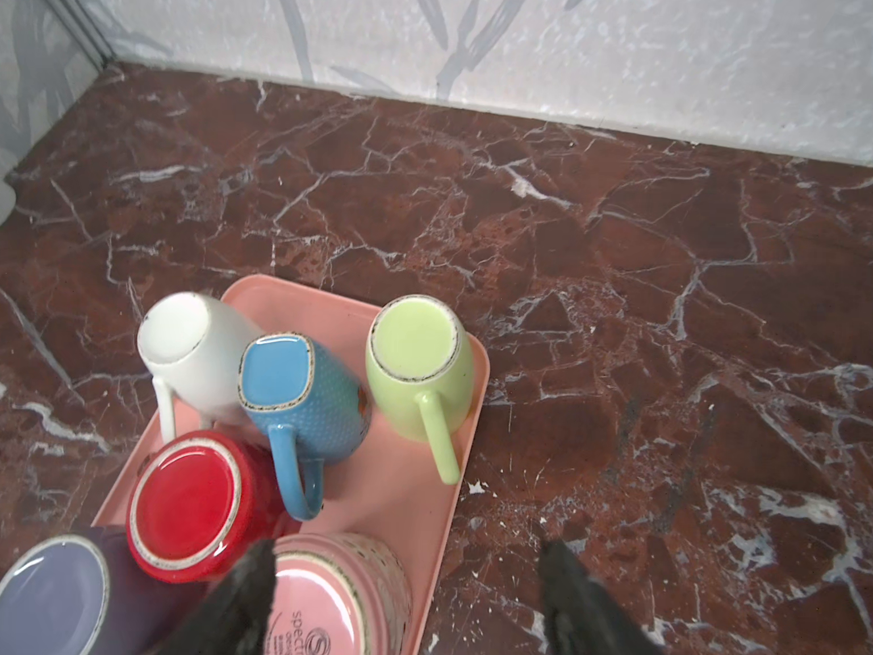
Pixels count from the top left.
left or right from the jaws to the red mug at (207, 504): left
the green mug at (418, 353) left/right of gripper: right
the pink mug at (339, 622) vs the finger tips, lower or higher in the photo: lower
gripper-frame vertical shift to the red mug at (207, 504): 10.1 cm down
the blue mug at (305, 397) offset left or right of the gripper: 5.6 cm left
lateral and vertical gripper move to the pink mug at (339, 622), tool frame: 2.7 cm left, 9.7 cm down
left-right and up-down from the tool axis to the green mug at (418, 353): 1.2 cm right, 2.6 cm down
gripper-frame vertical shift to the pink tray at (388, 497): 15.2 cm down
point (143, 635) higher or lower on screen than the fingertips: lower
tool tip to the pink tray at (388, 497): 21.7 cm
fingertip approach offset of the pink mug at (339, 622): 3.9 cm
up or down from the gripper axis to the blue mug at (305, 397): down
